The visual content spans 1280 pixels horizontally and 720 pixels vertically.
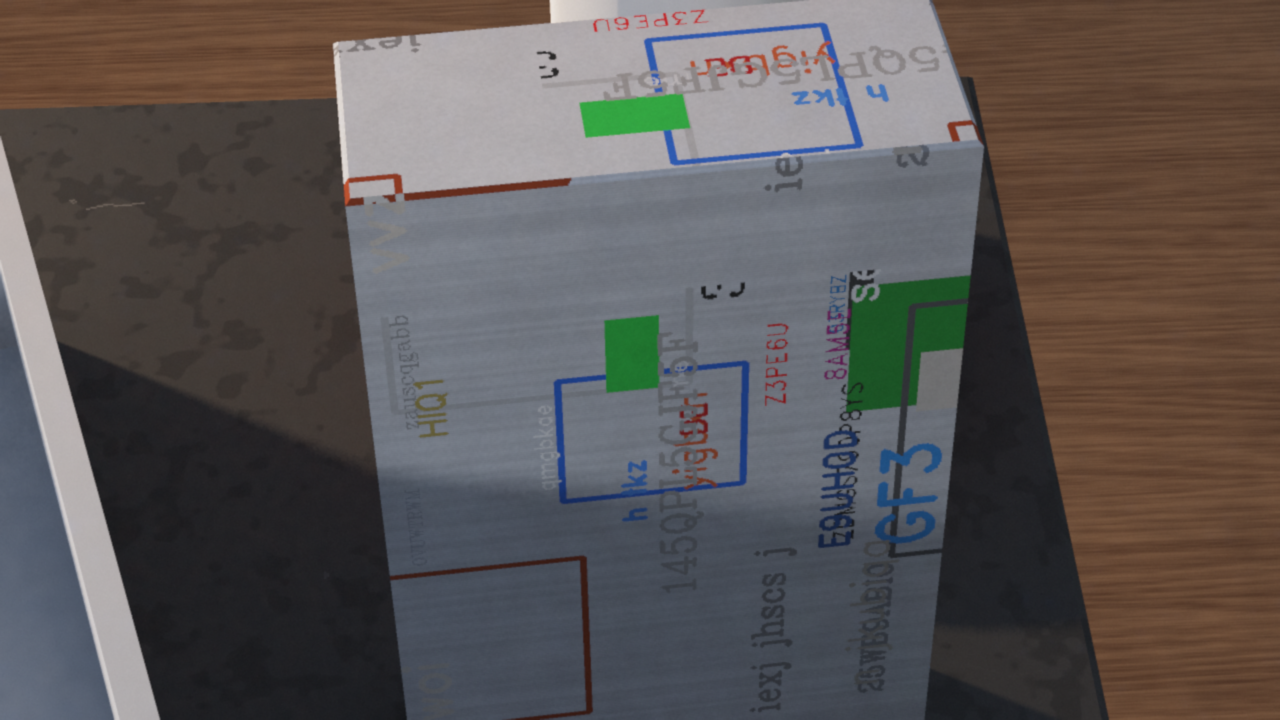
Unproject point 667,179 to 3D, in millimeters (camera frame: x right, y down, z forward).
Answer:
(4, -27, 385)

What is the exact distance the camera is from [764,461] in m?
0.430

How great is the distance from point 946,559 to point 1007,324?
0.075m

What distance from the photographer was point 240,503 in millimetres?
562

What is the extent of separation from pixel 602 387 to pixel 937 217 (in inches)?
2.36

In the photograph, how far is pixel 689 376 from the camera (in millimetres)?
414

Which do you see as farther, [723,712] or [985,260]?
[985,260]

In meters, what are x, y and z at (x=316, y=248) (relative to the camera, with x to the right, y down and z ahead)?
(-0.077, -0.027, 0.621)

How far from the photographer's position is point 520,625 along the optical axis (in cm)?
45.1

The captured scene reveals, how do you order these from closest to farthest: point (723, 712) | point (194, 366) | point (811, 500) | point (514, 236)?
point (514, 236), point (811, 500), point (723, 712), point (194, 366)

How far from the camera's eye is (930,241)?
0.400 m

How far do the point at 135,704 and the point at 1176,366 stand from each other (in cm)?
136.0

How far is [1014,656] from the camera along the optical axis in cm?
52.9

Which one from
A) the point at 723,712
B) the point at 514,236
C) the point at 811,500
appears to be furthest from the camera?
the point at 723,712

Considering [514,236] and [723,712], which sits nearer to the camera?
[514,236]

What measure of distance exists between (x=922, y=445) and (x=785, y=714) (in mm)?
72

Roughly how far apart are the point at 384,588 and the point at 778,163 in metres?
0.191

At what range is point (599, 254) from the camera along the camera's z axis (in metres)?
0.393

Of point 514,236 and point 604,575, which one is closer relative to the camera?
point 514,236

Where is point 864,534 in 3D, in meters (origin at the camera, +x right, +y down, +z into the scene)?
(0.039, 0.030, 0.446)

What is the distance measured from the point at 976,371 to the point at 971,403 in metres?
0.010

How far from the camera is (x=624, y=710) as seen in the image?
1.545 ft

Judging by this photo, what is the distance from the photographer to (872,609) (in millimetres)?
460
